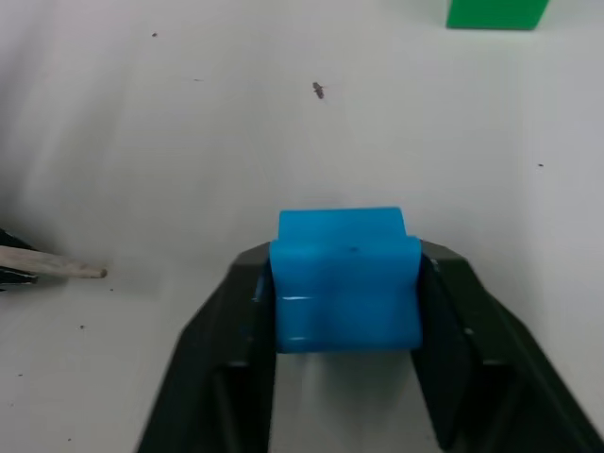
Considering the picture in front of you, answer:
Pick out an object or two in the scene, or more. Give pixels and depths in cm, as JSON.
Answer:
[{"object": "bright blue block", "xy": [348, 278], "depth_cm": 7.7}]

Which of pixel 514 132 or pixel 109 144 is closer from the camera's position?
pixel 514 132

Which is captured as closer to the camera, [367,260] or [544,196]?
[367,260]

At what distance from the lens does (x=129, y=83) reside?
0.15 meters

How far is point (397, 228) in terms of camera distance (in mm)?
81

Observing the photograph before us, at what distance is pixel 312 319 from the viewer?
77 millimetres

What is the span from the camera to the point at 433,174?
0.380 feet

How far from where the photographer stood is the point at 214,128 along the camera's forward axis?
13.7 cm

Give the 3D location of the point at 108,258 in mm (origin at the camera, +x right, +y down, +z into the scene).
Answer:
(-64, 12, 122)

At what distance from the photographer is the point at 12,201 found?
0.456 ft

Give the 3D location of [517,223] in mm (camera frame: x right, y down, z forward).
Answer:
(63, 0, 106)

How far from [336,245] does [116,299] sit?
3.08 inches

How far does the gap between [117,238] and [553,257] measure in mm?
135

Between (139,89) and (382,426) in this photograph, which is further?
(139,89)

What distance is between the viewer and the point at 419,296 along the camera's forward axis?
0.08m

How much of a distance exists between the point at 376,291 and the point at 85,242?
102 mm

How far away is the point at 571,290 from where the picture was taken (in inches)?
3.82
